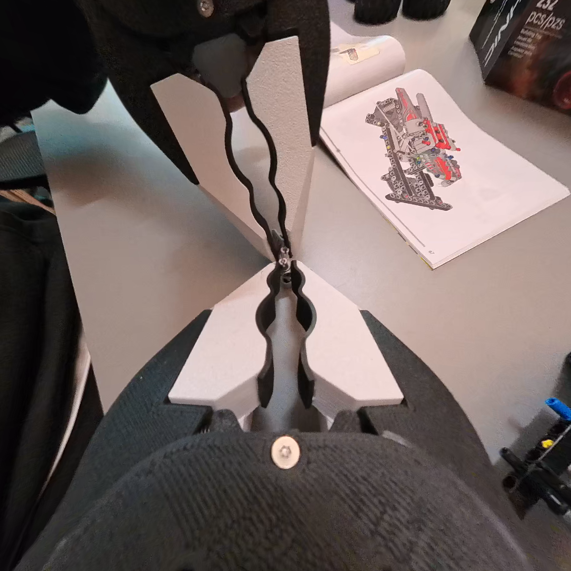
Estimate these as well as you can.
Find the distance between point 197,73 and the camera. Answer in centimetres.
11.6 centimetres from the camera.

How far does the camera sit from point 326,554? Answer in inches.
1.5 inches or so.

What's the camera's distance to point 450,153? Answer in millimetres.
206 millimetres from the camera.

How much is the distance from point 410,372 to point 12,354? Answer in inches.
roughly 10.3 inches

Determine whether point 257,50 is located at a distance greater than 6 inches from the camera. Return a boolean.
False

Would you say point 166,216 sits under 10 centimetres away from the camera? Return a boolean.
False

